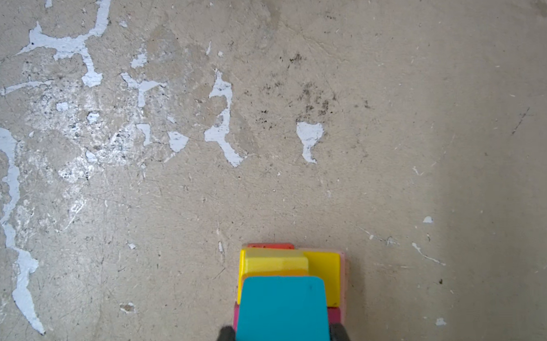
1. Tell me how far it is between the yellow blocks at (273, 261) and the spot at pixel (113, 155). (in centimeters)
14.2 centimeters
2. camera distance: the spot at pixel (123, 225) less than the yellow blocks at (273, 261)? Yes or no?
No
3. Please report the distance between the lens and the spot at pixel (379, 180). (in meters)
0.214 meters
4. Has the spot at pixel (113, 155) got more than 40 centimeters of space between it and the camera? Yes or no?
No
